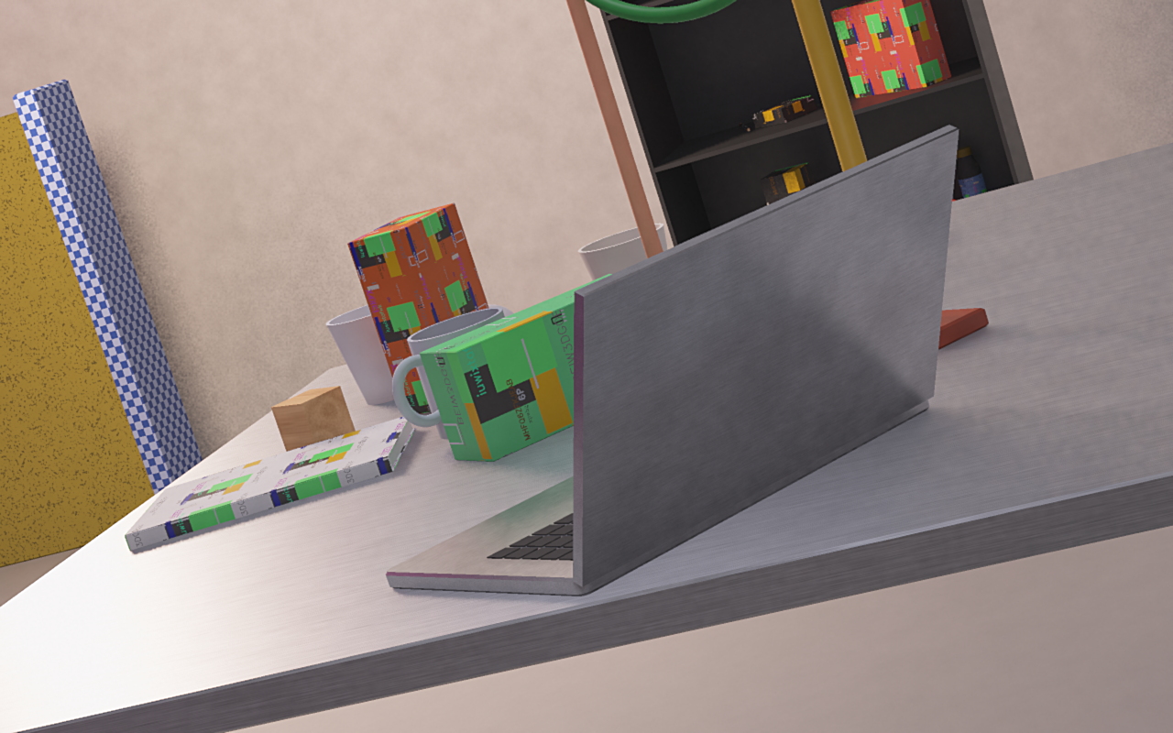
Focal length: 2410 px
Find the depth of the point at (97,351). (Unit: m) No need to be exact. Digits only.
Answer: 5.3
camera to the box at (416,282) distance pls
(Unit: m) No need to be exact. Digits only.
Answer: 2.1
Find the depth of the book at (272,482). (Unit: m) No need to be exact. Digits only.
Answer: 2.0
